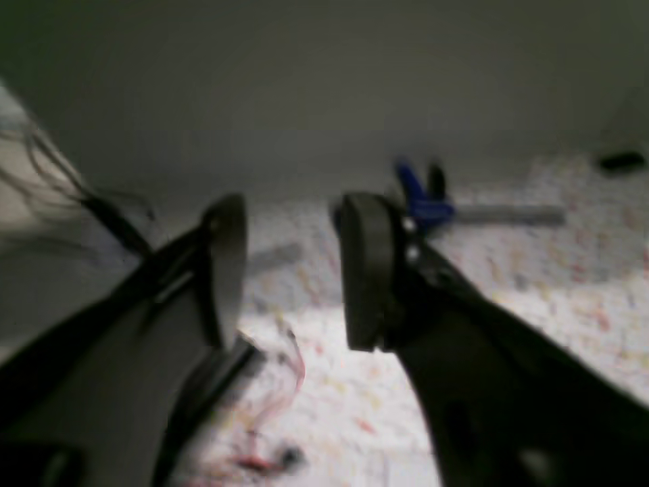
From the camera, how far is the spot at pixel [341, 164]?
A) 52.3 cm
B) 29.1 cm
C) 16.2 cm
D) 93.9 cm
A

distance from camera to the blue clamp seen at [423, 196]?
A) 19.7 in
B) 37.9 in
A

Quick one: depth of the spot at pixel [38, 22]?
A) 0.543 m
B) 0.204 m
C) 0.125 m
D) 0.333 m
D

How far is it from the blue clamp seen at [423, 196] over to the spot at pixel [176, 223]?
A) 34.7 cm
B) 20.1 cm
A

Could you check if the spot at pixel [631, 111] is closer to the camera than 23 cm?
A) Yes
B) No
B

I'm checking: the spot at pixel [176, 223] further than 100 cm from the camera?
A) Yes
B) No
B

